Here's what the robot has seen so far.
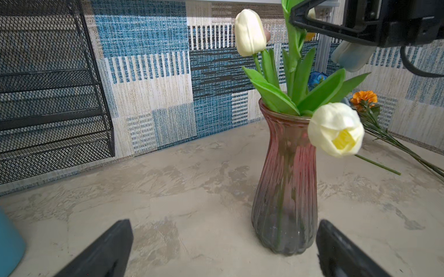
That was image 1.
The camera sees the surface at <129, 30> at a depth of 447 millimeters.
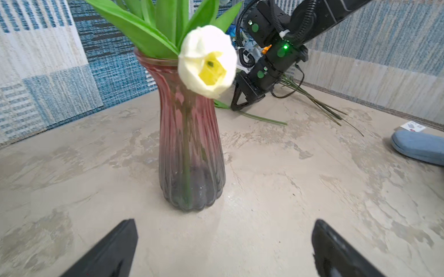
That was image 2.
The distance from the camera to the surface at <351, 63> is 581 millimeters.
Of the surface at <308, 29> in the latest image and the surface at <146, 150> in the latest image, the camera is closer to the surface at <308, 29> in the latest image.
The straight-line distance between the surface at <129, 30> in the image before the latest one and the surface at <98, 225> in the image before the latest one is 400 millimeters.
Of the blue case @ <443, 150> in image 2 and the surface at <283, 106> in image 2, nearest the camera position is the blue case @ <443, 150> in image 2.
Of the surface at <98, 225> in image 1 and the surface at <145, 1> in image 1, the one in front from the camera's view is the surface at <98, 225> in image 1.
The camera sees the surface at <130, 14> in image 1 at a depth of 433 millimeters.
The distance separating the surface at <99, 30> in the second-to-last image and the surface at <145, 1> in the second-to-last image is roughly 121 millimeters.
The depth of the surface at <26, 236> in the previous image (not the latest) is 350 millimeters.
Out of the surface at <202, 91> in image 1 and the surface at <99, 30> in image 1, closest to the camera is the surface at <99, 30> in image 1.
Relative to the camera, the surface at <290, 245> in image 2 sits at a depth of 270 millimeters.
